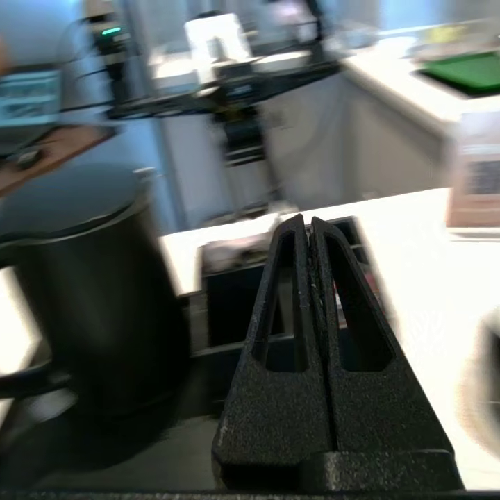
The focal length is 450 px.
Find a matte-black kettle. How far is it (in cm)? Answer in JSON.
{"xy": [71, 235], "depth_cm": 32.1}
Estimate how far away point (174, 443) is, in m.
0.377
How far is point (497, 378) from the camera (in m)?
0.322
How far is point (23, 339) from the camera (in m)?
0.497
